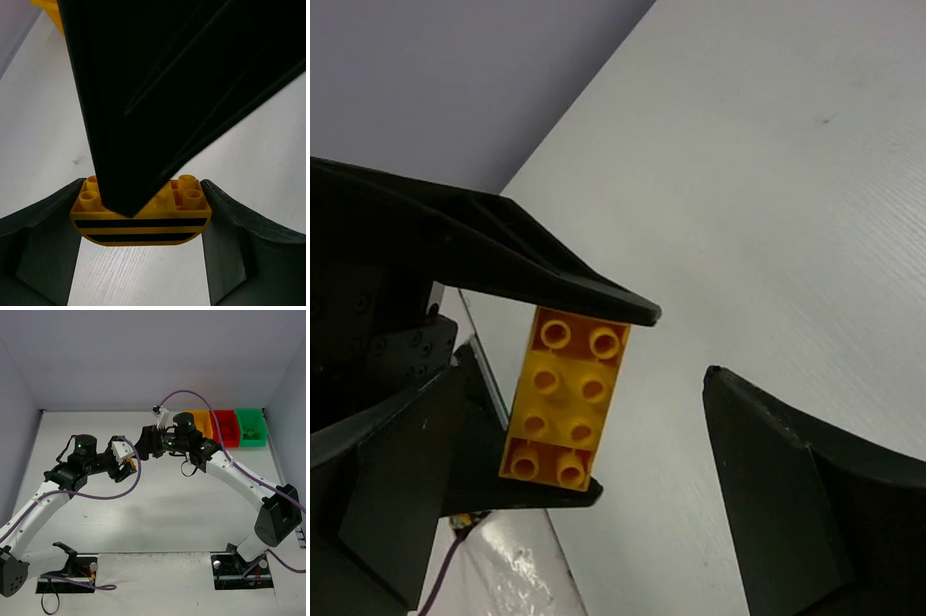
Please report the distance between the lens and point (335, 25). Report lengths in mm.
Its depth is about 492 mm.
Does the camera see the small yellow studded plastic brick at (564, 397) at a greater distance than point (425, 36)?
no
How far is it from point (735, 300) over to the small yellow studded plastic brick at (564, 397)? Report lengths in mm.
Just about 285 mm.
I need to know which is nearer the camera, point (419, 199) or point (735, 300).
The closer one is point (419, 199).
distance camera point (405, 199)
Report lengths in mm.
That's 128 mm.
